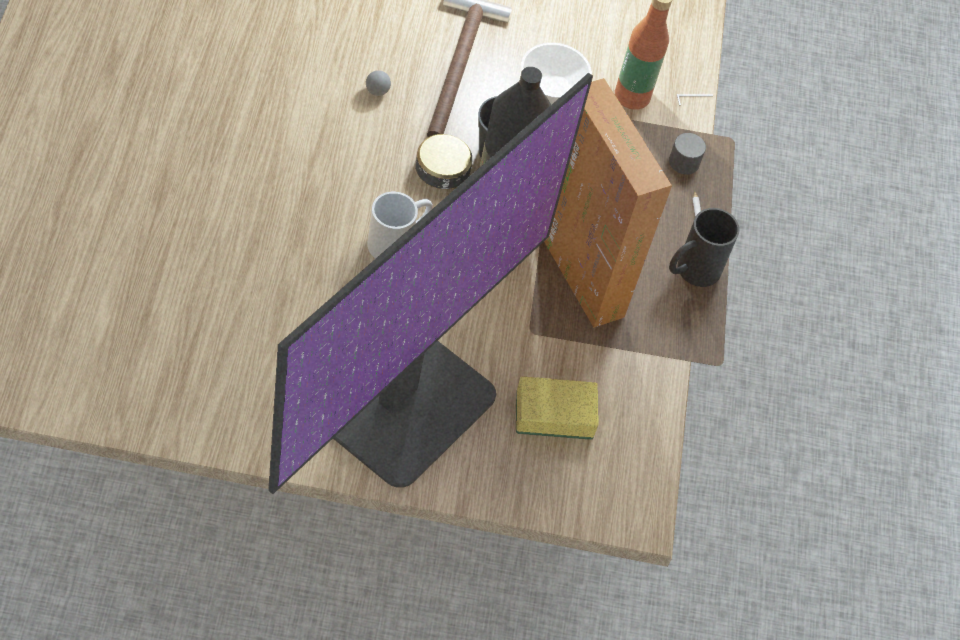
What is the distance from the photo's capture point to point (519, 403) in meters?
2.473

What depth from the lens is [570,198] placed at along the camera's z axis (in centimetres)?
253.4

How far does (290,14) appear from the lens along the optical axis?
9.366 ft

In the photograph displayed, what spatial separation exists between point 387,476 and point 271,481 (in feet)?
0.792

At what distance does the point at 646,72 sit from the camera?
276.4 centimetres

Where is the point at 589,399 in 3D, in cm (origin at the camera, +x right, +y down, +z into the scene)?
(15.3, 11.1, 248.3)

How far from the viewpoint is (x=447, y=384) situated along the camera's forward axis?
2.502 meters

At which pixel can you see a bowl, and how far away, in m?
[556, 67], 2.850 m

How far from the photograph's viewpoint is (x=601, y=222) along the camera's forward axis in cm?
246.2

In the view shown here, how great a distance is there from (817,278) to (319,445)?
4.907ft

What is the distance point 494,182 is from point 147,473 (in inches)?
44.80

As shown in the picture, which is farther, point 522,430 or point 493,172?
point 522,430

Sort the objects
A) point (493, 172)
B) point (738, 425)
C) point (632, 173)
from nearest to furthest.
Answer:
point (493, 172), point (632, 173), point (738, 425)

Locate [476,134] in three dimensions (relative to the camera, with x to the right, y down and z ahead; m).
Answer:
(-0.005, -0.289, 2.769)

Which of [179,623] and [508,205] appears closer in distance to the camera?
[508,205]

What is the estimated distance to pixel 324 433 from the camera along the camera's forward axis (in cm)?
224.6

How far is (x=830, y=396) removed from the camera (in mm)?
3312

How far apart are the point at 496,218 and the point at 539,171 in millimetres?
86
